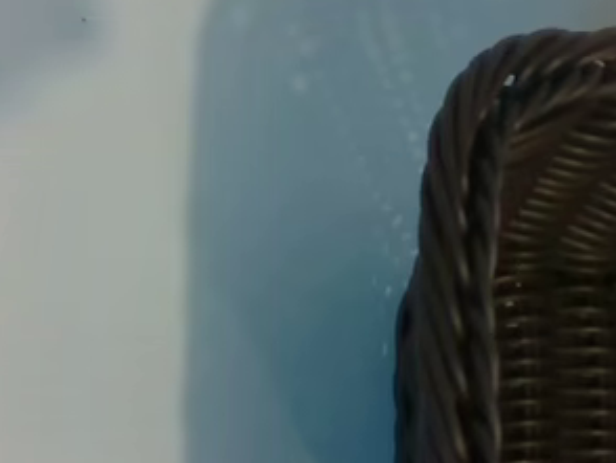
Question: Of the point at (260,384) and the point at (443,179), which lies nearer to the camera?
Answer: The point at (443,179), by the look of it.

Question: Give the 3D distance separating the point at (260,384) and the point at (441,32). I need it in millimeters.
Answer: They're about 114 mm apart.

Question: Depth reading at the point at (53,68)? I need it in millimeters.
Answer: Around 286 mm.

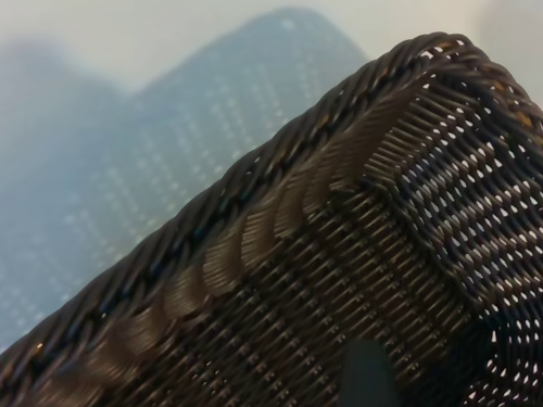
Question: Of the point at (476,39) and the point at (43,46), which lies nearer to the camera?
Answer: The point at (43,46), by the look of it.

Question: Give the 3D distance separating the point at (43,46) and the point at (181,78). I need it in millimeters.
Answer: They're about 65 mm apart.

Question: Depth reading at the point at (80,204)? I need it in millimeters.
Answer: Around 260 mm.

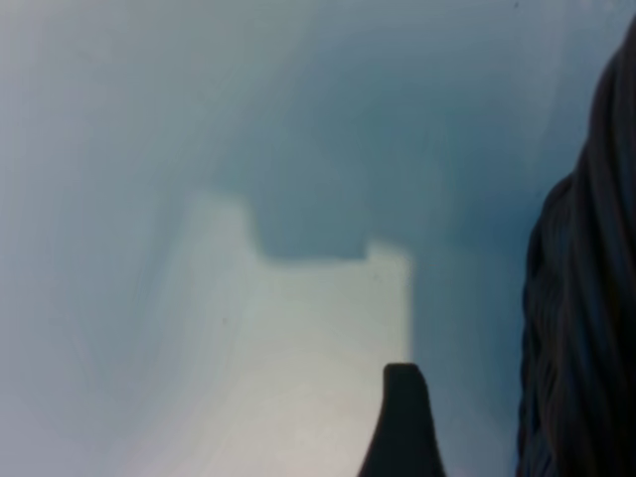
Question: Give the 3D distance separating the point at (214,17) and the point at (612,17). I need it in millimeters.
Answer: They're about 103 mm apart.

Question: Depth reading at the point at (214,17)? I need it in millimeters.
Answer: Around 133 mm.

